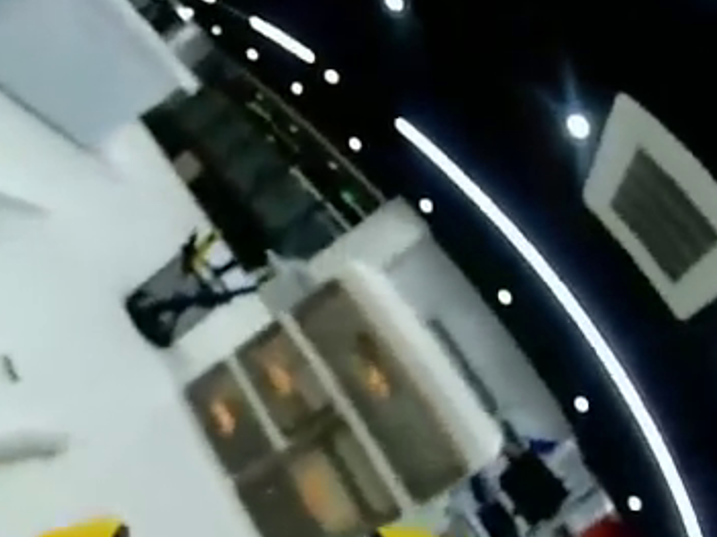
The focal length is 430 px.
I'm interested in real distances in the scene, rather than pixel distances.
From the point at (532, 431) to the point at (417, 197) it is three hundred nineteen centimetres.
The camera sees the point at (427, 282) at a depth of five hundred sixty-six centimetres.
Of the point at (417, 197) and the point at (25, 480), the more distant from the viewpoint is the point at (417, 197).
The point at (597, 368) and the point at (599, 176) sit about two hundred fifty-six centimetres from each other.
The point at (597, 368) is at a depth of three hundred eighty-six centimetres.
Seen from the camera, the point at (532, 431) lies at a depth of four hundred seventy-three centimetres.
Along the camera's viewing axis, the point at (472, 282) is five hundred fifty-nine centimetres out.
